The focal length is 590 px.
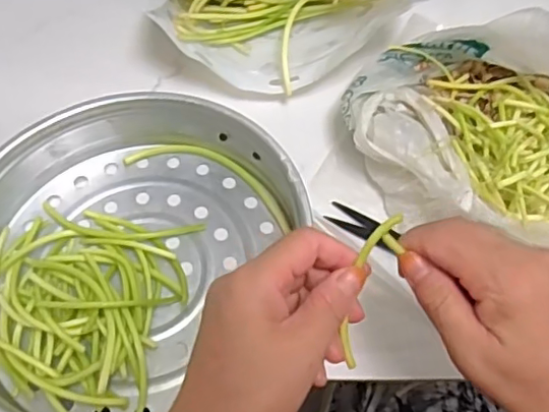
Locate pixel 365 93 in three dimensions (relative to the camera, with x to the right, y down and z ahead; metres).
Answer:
(0.077, -0.096, 0.494)

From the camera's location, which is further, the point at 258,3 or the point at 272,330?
the point at 258,3

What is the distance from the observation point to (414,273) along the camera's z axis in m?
0.300

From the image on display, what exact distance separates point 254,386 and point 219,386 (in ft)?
0.052

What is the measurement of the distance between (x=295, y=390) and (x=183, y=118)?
0.288 meters

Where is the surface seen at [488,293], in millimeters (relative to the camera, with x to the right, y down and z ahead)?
(98, 39, 274)

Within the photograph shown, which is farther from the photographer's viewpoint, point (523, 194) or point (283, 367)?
point (523, 194)

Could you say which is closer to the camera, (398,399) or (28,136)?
(28,136)

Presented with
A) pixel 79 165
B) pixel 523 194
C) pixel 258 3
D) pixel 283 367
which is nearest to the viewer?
pixel 283 367

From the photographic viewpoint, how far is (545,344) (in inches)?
10.65

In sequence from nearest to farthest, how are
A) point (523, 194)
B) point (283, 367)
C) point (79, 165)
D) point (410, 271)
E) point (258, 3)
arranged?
point (283, 367), point (410, 271), point (523, 194), point (79, 165), point (258, 3)

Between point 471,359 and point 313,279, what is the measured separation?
85 mm

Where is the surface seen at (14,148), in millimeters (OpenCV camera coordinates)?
(-201, -45, 457)

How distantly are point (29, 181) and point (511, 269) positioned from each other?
1.264 ft

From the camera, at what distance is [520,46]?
48.7cm

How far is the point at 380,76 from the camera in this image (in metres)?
0.505

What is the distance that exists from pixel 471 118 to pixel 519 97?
0.046 metres

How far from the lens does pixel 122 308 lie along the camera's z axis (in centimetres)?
42.6

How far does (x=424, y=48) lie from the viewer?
52.0cm

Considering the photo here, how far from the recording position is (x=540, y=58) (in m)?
0.479

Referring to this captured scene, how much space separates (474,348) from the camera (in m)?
0.279

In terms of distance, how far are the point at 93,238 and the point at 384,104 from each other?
268 mm

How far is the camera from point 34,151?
0.474 metres
